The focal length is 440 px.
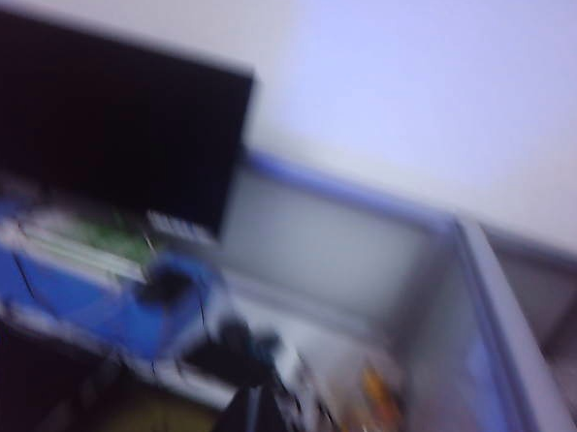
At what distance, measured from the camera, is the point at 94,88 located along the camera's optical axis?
0.75 meters

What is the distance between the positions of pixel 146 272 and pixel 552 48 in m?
0.79

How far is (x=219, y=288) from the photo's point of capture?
3.089 feet

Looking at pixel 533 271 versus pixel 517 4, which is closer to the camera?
pixel 517 4

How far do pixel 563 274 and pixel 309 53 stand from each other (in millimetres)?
642

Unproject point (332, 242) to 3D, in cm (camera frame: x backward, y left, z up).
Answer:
(-91.1, -9.1, -5.5)

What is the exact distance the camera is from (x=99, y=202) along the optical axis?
829mm

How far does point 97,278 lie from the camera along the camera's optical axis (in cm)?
77.0

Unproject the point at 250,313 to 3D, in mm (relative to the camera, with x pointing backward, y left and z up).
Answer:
(-949, 81, -209)

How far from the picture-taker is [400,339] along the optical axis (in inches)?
35.94

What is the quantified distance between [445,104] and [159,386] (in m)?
0.69

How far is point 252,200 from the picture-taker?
920mm

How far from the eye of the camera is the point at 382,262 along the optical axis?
2.962ft

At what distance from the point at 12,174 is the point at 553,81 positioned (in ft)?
3.24

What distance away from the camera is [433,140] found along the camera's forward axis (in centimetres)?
80.9

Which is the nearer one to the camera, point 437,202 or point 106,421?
point 106,421

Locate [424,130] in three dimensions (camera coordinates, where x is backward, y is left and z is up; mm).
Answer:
(-806, -249, 158)

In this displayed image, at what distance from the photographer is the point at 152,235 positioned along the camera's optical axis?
37.24 inches

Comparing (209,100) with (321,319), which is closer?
(209,100)

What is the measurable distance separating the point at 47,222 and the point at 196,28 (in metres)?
0.47

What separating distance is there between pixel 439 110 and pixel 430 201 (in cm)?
17.0
